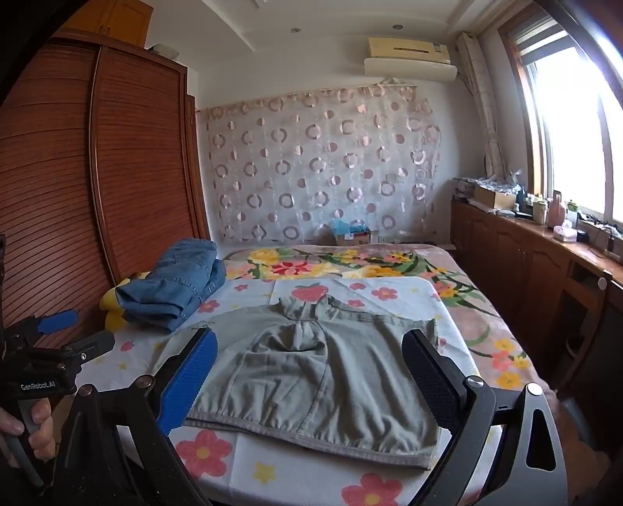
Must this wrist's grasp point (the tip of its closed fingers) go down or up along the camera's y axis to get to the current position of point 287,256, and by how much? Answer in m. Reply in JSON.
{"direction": "up", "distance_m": 0.099}

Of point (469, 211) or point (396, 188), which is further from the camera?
point (396, 188)

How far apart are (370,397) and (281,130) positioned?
2189 millimetres

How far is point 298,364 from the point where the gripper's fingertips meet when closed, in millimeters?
97

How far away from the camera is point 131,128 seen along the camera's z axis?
80.0cm

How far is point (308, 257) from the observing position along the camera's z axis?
1.372 m

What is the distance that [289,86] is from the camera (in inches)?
69.12

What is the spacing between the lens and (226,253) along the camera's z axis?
2410mm

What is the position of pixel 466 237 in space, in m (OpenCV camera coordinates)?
(1.294, -0.249, 1.671)

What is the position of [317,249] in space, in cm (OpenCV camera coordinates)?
(5.7, -10.9, 148.2)

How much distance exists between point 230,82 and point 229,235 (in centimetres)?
161.6

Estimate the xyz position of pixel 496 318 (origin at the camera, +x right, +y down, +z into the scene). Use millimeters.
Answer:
(617, 166, 609)

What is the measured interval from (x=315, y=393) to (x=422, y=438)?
92mm

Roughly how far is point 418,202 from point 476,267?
718 mm

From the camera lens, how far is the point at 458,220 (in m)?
1.774

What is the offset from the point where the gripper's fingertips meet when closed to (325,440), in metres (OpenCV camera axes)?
(0.010, 0.080, 0.005)

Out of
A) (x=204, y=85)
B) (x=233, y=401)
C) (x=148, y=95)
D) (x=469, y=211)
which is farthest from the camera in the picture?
(x=204, y=85)

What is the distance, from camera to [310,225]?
6.998 ft

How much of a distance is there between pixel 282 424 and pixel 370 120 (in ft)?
7.036

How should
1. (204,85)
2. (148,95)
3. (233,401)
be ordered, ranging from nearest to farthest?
(233,401) < (148,95) < (204,85)

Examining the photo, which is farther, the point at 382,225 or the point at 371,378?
the point at 382,225

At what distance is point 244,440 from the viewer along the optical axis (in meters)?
0.136

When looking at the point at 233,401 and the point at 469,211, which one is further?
the point at 469,211

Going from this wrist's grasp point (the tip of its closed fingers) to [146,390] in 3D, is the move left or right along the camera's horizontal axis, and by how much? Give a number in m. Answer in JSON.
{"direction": "left", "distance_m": 0.053}

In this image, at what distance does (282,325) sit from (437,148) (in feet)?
6.881

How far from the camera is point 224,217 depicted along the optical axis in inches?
89.76

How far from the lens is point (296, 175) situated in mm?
2010
